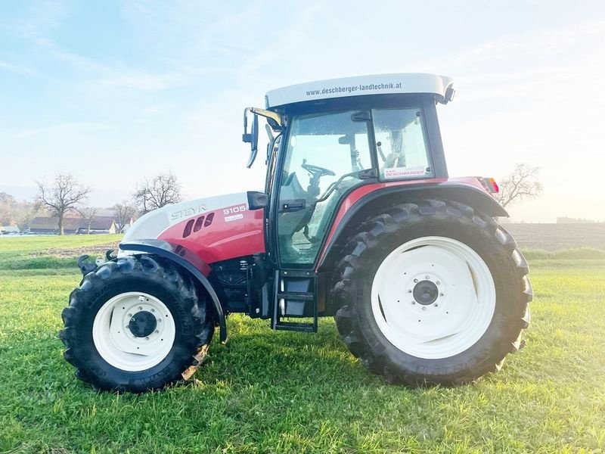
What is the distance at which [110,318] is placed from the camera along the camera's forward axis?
343 centimetres

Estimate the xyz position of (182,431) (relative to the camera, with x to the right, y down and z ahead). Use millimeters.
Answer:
(-762, 1300, 2617)

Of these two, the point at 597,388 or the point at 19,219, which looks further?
the point at 19,219

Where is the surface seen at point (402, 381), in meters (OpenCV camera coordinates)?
(0.79, 1.23, 3.27)

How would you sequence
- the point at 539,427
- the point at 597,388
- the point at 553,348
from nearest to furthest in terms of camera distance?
the point at 539,427, the point at 597,388, the point at 553,348

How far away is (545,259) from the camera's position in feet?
58.3

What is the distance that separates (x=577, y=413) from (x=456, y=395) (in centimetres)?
77

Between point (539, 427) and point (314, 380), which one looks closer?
point (539, 427)

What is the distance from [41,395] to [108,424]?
2.94ft

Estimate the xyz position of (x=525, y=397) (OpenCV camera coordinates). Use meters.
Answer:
(1.65, 1.26, 3.03)

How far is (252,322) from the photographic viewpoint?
5328mm

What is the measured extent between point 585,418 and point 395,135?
2475mm

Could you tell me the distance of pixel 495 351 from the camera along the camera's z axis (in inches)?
128

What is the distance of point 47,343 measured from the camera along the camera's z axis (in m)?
4.46

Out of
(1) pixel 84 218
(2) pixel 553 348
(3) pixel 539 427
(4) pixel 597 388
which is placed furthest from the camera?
(1) pixel 84 218

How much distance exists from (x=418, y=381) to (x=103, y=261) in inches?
113

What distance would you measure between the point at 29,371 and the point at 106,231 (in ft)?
245

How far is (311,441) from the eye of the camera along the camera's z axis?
8.16 feet

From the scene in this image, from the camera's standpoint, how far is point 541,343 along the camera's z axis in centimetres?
433

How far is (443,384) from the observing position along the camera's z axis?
3.26 meters

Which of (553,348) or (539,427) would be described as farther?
(553,348)

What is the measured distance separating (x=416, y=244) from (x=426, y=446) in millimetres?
1533

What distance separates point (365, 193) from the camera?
347cm
